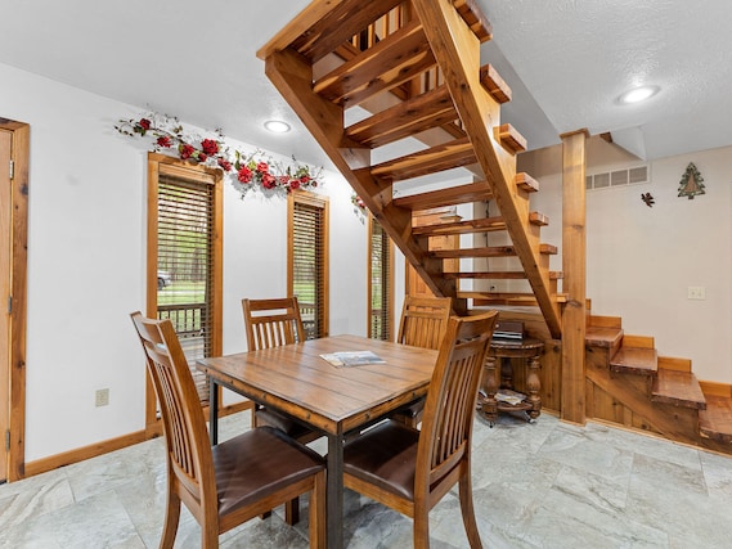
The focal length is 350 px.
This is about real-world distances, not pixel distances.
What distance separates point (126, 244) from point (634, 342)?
452 centimetres

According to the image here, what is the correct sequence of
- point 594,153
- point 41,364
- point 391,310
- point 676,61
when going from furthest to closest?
point 391,310, point 594,153, point 41,364, point 676,61

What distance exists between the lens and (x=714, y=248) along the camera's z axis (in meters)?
3.07

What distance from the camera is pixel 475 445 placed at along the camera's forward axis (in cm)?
251

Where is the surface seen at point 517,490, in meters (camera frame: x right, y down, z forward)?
(0.86, 1.22, 1.97)

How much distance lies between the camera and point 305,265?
3.75 meters

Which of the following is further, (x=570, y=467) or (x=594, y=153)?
(x=594, y=153)

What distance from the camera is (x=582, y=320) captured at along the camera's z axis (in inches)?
111

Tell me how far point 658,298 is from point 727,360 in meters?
0.70

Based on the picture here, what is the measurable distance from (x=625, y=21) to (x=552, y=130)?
154cm

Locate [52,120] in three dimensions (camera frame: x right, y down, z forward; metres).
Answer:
(-1.98, -0.98, 2.23)

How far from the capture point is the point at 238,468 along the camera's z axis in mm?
1326

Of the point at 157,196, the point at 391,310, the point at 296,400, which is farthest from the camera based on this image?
the point at 391,310

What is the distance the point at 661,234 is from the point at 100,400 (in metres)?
4.86

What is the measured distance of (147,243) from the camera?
260 cm

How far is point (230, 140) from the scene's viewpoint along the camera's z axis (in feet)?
10.1

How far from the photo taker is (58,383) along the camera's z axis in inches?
88.4

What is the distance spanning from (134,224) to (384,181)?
1.84 m

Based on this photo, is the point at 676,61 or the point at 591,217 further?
the point at 591,217

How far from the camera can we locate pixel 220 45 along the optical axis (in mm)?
1895

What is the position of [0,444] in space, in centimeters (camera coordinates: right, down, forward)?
(-214, 100, 207)

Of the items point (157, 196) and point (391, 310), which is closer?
point (157, 196)

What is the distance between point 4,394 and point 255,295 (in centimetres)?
169
